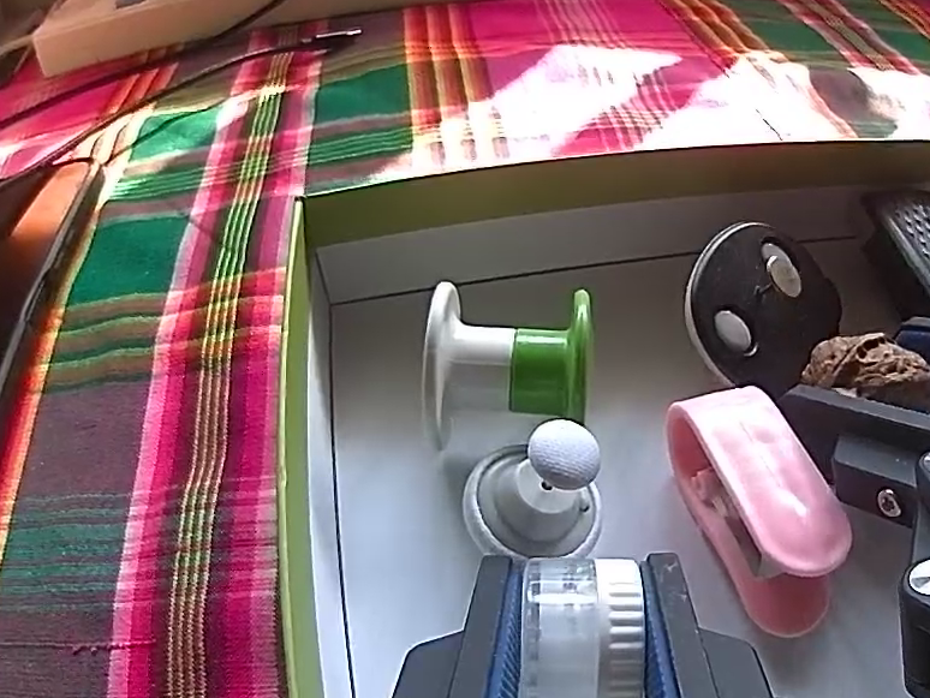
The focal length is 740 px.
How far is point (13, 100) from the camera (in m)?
0.281
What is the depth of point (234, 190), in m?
0.219
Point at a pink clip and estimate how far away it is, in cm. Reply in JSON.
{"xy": [753, 487], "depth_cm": 12.6}
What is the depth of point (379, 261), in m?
0.176
